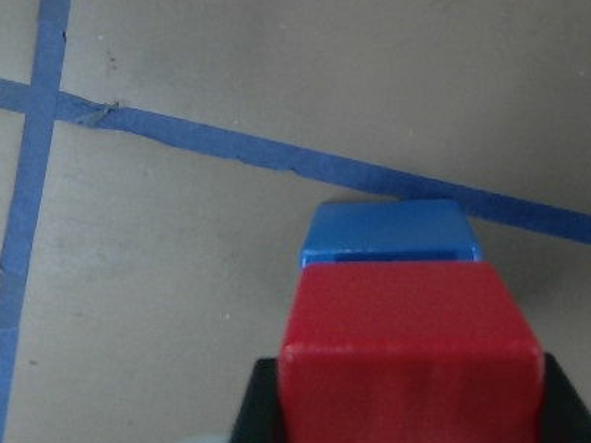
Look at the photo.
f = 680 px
(1) To get the tool pointing straight at the red block at (412, 363), which way do I go and by how much? A rough figure will do.
Solution: 0 cm to the right / 2 cm up
